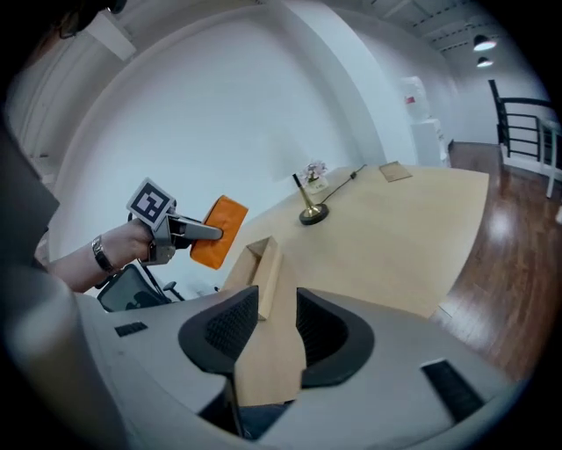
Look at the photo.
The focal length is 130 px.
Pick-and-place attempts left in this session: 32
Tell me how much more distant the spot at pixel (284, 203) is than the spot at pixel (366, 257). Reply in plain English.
Behind the spot at pixel (366, 257), at a greater camera distance, sits the spot at pixel (284, 203), by 63.2 cm.

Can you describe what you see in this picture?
A person's hand wearing a wristwatch works a gripper with a square marker on it that holds a flat orange item near an open box, beside a pale tabletop with a dark-based gold object and a flower-like decoration, in a white-walled room.

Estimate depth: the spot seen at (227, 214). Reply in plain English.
The spot seen at (227, 214) is at a depth of 27.6 cm.

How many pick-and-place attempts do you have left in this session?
I have 32 pick-and-place attempts left in this session.

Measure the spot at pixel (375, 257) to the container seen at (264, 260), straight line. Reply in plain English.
Measured point to point, the spot at pixel (375, 257) and the container seen at (264, 260) are 27.6 cm apart.

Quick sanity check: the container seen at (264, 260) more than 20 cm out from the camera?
Yes

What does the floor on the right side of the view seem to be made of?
Dark reddish-brown wood

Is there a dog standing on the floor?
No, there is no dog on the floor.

